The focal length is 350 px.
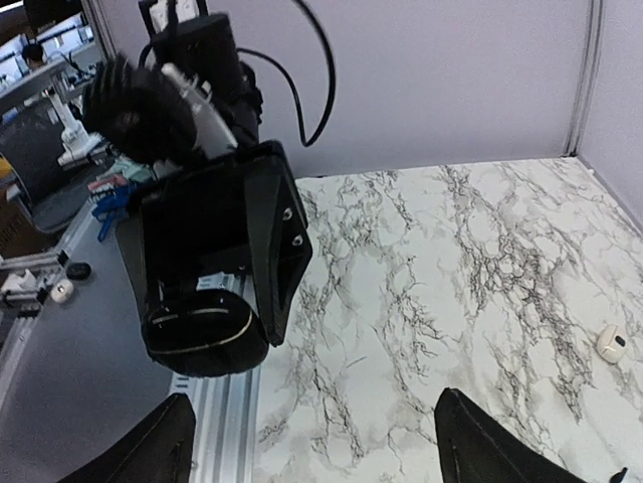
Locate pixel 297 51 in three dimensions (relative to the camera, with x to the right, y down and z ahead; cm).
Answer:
(-2.9, -35.5, 59.3)

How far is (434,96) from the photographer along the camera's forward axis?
0.647 m

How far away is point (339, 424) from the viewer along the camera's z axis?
1.156 feet

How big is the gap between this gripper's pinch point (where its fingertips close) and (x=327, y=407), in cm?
31.0

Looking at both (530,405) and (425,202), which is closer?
(530,405)

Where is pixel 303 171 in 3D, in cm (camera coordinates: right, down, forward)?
(-2.1, -15.4, 77.8)

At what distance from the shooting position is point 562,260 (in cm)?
45.5

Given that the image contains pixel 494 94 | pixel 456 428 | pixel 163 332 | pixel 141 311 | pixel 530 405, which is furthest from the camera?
pixel 494 94

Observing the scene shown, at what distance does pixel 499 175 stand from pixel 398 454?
1.843 feet

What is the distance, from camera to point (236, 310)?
0.130 metres

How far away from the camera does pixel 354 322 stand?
1.477ft

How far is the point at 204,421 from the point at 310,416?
134 millimetres

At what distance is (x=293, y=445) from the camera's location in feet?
1.116

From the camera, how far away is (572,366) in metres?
0.335

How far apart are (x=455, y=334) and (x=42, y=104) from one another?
2.411m

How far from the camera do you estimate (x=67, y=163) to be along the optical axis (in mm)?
1081

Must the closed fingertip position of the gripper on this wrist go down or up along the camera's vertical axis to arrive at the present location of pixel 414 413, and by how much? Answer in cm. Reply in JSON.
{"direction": "down", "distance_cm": 14.4}

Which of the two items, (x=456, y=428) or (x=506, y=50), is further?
(x=506, y=50)

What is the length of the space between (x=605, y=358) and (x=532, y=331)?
116mm

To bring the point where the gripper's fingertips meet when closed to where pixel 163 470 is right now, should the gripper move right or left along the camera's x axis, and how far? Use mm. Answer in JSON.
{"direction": "left", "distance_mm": 41}

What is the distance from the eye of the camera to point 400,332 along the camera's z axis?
0.428 meters

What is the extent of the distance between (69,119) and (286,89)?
93.8cm

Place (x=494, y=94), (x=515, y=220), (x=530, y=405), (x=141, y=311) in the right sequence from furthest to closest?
(x=494, y=94) → (x=515, y=220) → (x=530, y=405) → (x=141, y=311)

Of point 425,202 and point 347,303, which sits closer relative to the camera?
point 347,303

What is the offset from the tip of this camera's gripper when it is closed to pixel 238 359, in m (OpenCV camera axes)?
(-0.031, -0.003, 0.039)

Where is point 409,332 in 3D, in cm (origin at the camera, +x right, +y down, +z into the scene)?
(12.4, 12.0, 42.4)

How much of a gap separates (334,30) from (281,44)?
102 millimetres
